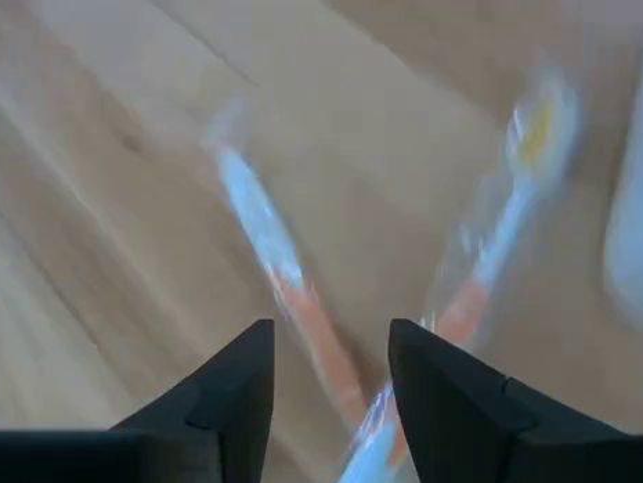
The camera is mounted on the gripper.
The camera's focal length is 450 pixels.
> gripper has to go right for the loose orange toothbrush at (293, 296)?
No.
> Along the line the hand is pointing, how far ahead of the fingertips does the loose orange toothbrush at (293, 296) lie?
4.6 cm from the fingertips.
